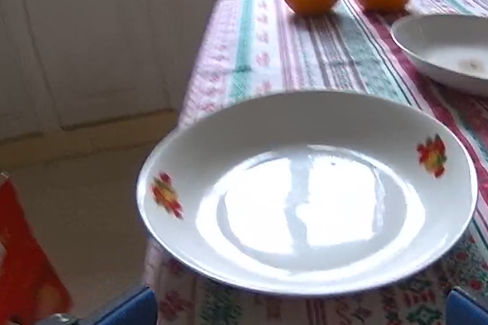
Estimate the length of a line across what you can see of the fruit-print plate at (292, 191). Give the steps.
True size ≈ 17.7 cm
Opposite edges: (136, 193), (476, 193)
Size in the image = 476 − 136 = 340 px
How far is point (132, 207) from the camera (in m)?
1.16
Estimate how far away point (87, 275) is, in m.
0.98
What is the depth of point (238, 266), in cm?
21.8
